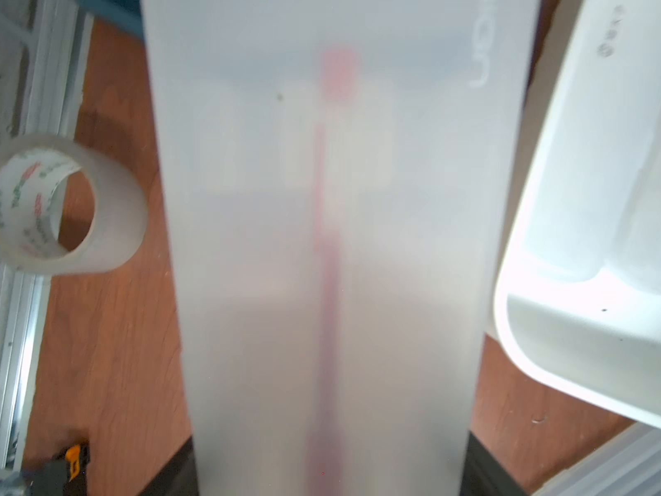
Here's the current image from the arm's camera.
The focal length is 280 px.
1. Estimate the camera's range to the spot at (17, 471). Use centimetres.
24.8 centimetres
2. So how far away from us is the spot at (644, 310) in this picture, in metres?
0.249 metres
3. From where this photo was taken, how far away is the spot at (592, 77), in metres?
0.213 metres
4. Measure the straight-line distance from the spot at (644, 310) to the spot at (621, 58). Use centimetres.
20.2 centimetres
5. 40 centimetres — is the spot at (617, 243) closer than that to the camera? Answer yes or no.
yes
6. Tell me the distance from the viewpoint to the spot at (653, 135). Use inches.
8.6 inches
